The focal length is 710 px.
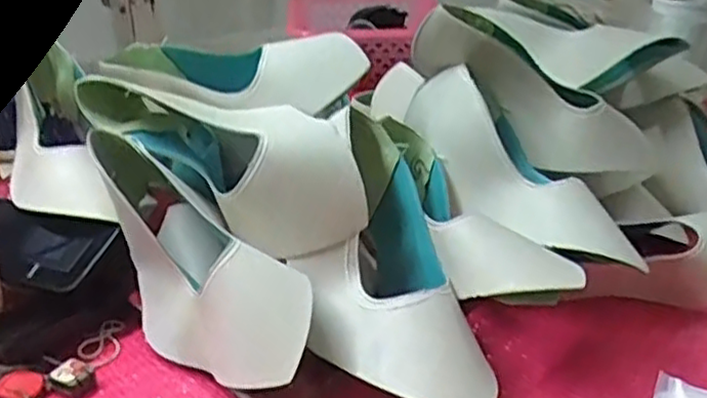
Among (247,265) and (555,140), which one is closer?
(247,265)

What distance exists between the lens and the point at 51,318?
55.0 cm

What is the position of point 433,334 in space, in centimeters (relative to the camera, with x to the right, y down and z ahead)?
(5.5, 9.2, 48.2)

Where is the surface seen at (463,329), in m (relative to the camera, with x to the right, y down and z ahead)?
(0.078, 0.092, 0.502)

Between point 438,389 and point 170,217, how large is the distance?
26.1cm

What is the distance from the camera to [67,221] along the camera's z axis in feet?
1.977

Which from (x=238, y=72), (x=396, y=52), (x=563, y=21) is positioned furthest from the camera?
(x=396, y=52)

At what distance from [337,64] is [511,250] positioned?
0.789 feet

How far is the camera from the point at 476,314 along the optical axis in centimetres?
58.8

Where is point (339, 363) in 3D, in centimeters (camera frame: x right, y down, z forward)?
(-1.0, 11.4, 49.2)

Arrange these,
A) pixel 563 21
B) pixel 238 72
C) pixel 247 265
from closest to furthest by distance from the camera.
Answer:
pixel 247 265 → pixel 238 72 → pixel 563 21

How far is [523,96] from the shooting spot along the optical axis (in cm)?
69.5

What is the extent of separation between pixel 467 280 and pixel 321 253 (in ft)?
0.367

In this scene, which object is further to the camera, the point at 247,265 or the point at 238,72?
the point at 238,72

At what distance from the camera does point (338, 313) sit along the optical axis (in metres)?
0.512

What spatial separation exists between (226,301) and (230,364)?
45mm

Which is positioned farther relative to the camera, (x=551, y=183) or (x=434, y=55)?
(x=434, y=55)

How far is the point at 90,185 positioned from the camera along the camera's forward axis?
0.605 meters

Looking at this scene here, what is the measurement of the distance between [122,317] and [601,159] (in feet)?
1.560

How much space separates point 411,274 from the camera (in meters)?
0.548

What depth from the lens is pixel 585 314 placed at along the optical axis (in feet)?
1.969

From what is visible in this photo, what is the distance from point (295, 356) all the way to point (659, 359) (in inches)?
11.72

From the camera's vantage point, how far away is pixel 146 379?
1.717 feet
